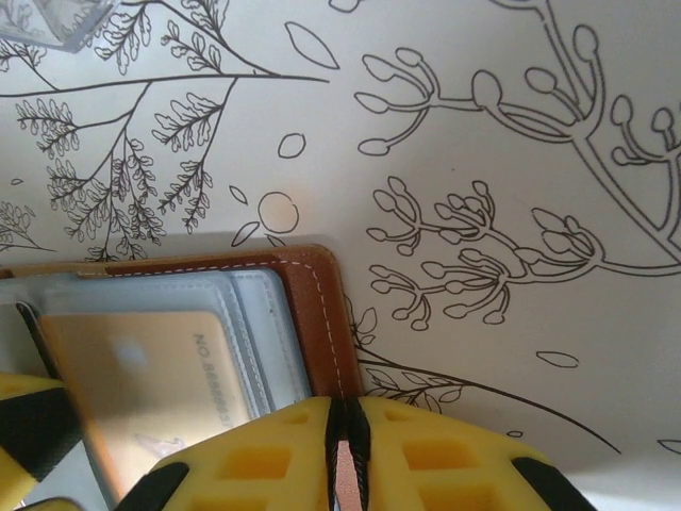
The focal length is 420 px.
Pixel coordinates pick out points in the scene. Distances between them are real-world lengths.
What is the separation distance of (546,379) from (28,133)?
129mm

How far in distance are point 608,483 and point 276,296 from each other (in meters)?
0.074

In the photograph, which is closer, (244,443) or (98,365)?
(244,443)

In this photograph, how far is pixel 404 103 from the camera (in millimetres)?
68

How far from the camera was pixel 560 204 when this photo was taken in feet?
0.213

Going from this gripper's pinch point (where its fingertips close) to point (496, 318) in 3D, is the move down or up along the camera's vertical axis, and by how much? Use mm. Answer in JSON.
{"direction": "up", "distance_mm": 24}

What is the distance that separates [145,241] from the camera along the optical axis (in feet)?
0.327

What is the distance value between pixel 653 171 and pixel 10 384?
0.491ft

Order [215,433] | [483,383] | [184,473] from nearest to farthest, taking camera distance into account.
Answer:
[184,473]
[483,383]
[215,433]

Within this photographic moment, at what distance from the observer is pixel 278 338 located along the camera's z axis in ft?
0.286

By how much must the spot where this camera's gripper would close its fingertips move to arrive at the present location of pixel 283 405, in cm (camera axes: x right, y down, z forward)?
(-1.5, -0.2, 0.1)

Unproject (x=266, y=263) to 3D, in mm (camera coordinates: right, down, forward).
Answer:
(-16, 2, 84)

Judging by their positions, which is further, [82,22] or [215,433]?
[215,433]

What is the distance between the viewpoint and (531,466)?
0.060 meters

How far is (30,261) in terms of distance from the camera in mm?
119

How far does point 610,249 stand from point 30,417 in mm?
139

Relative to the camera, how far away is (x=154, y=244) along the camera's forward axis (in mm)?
99

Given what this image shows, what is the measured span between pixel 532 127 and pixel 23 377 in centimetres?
13.7

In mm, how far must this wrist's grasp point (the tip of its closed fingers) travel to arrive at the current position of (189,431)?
45

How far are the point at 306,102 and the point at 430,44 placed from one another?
23mm

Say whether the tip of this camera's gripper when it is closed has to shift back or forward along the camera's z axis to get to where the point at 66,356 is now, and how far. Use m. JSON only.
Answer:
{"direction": "forward", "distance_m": 0.019}

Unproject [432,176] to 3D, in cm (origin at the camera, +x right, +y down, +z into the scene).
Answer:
(1.5, -1.3, 7.0)

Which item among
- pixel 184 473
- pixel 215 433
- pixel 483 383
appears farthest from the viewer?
pixel 215 433

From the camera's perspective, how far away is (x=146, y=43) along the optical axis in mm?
80

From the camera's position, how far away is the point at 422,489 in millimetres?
57

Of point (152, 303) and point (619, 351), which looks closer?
point (619, 351)

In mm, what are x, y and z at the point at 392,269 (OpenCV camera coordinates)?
(9, 3, 79)
